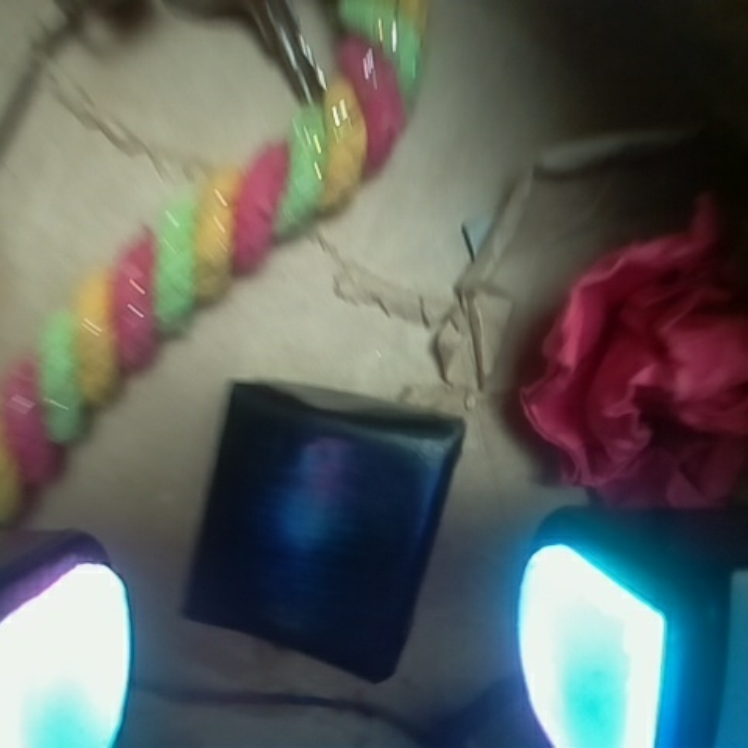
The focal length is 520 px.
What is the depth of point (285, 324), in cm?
10.8
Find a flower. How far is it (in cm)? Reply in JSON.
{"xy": [670, 370], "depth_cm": 7.3}
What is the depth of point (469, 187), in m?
0.11
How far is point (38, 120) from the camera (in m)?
0.10
